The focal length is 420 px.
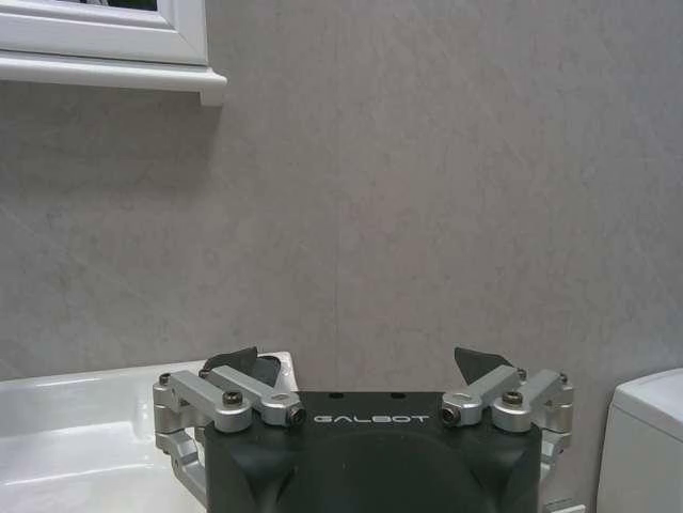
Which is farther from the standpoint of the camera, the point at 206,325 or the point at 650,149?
the point at 650,149

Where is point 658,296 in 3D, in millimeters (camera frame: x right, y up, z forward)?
(672, -78, 839)

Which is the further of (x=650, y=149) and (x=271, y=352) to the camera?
(x=650, y=149)

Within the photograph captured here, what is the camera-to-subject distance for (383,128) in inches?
24.44

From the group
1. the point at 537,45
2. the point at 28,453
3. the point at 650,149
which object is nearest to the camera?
the point at 28,453

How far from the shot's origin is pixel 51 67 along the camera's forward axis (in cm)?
40.4

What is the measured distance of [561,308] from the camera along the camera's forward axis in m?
0.776

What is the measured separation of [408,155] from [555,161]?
28.2 centimetres

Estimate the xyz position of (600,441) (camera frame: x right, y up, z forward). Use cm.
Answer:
(56.9, -38.9, 86.8)

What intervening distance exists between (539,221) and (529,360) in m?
0.265

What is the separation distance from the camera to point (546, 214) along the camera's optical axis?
2.392 ft

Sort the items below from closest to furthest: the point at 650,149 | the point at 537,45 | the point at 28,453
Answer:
the point at 28,453, the point at 537,45, the point at 650,149

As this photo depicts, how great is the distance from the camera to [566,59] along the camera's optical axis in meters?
0.685

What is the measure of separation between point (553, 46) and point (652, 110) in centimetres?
25.3

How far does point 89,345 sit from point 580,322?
0.845 meters

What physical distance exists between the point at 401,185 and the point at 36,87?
0.496 metres

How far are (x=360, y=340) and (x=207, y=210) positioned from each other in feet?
1.039

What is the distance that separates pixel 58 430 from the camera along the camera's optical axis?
54.2 cm

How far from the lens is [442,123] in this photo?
645 millimetres

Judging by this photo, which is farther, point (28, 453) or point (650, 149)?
point (650, 149)

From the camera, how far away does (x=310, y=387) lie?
0.674m

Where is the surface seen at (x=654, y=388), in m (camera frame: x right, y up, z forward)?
(0.644, -0.259, 0.815)

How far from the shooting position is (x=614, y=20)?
698mm
